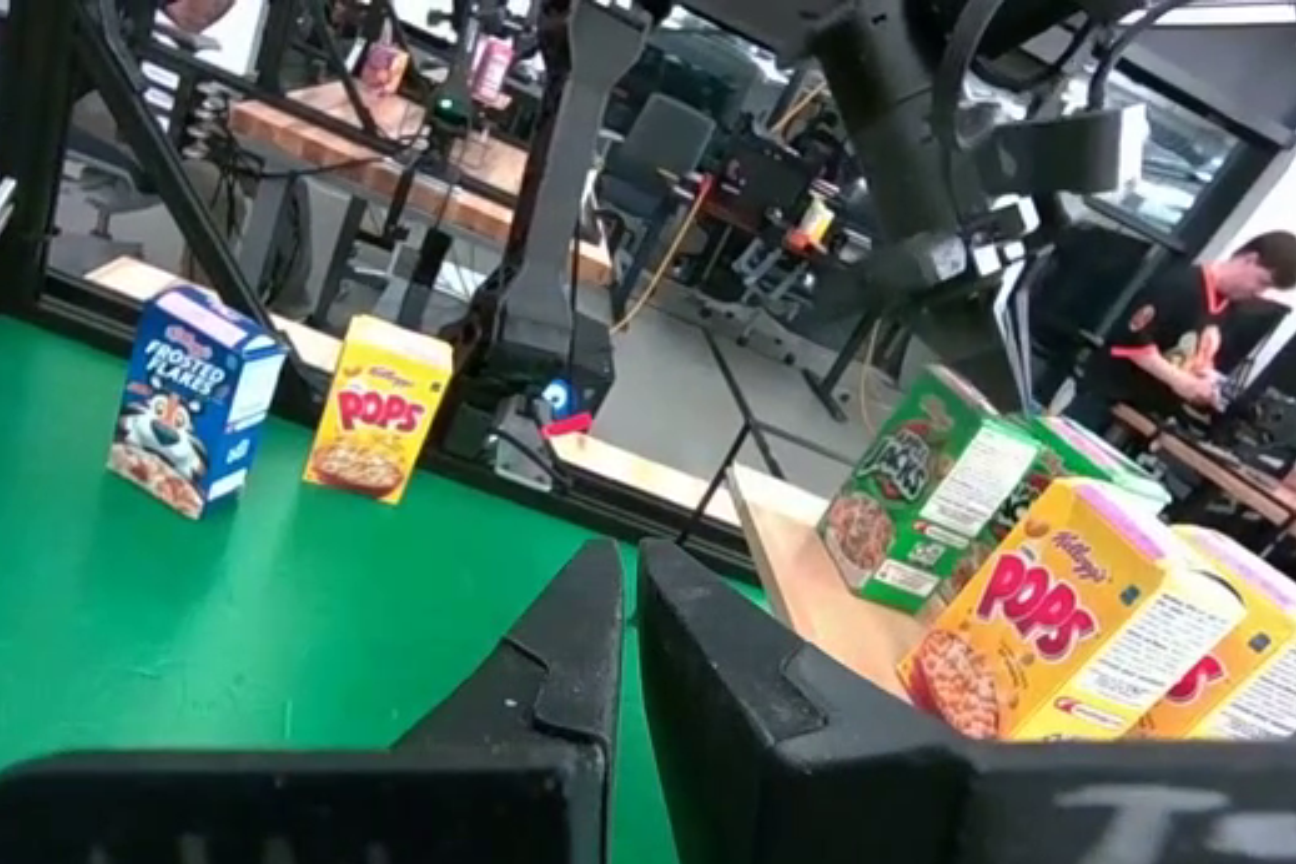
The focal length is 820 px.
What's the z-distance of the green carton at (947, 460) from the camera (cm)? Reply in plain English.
The depth of the green carton at (947, 460) is 41.1 cm.

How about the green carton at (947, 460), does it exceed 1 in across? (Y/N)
Y

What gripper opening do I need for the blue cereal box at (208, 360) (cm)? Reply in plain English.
For the blue cereal box at (208, 360), the width is 8.1 cm.

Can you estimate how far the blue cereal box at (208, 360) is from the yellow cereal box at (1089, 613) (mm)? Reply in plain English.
A string stretched from the yellow cereal box at (1089, 613) to the blue cereal box at (208, 360) would measure 451 mm.

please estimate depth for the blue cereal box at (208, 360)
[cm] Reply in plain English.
Along the camera's viewing axis, the blue cereal box at (208, 360) is 46.9 cm out.

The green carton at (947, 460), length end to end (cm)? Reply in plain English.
Physically, the green carton at (947, 460) is about 12.4 cm in length.

